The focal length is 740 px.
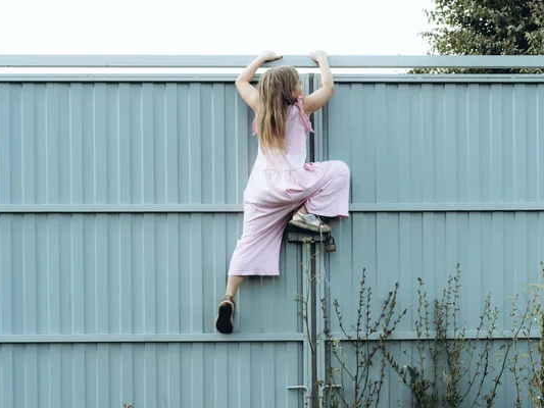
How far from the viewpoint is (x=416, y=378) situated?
464 centimetres

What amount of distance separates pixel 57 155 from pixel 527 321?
3.18 meters

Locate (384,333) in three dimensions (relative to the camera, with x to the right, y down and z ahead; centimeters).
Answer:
(70, 81, 462)

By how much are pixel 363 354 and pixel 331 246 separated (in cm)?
73

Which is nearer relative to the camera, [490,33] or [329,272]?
[329,272]

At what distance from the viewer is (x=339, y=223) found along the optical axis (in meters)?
4.70

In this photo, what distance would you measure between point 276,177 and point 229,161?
0.35 meters

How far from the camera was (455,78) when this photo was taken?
15.5ft

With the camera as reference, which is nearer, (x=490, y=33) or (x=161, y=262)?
(x=161, y=262)

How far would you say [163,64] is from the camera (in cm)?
459

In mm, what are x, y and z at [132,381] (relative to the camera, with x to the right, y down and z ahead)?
(-884, 1126, 4668)

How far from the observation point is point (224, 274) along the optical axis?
4671 mm

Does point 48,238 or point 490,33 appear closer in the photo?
point 48,238

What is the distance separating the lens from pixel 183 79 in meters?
4.67

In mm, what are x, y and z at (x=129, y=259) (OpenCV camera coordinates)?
(-900, 350, 4653)

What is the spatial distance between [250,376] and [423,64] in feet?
7.42

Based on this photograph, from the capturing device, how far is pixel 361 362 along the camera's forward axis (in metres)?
4.58

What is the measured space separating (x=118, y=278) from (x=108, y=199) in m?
0.51

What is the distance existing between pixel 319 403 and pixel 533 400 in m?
1.27

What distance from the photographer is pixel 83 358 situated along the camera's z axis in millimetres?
4659

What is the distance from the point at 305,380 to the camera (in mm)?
4655
